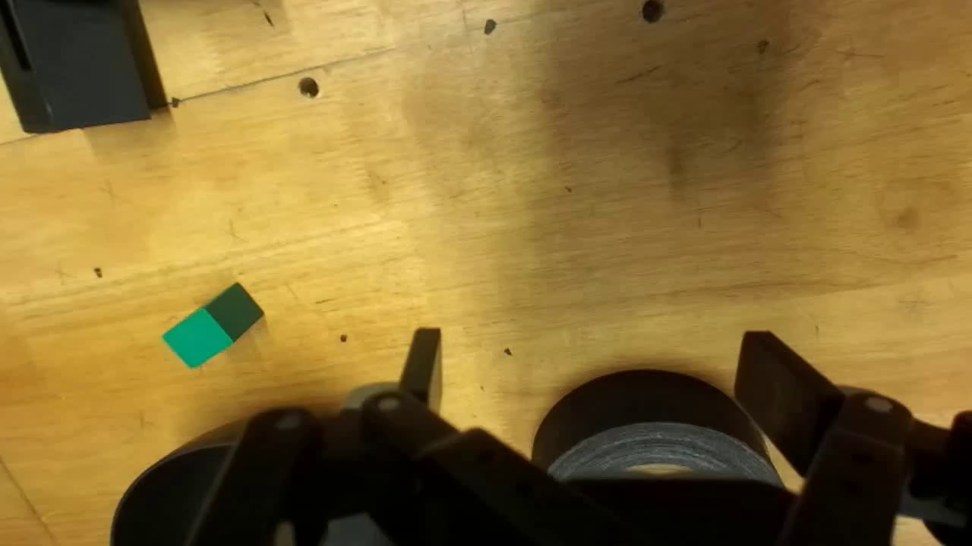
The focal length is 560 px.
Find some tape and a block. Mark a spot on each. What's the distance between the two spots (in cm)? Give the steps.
Tape: pixel (646, 418), depth ~ 26.1 cm
Block: pixel (214, 327), depth ~ 28.0 cm
Difference in the image plane ~ 21.6 cm
Depth difference = 28.0 - 26.1 = 1.9 cm
Distance = sqrt(difference in the image plane**2 + depth difference**2) = sqrt(21.6**2 + 1.9**2) = 21.7 cm
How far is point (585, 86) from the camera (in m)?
0.250
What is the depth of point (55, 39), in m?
0.227
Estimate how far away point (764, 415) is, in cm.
14.6
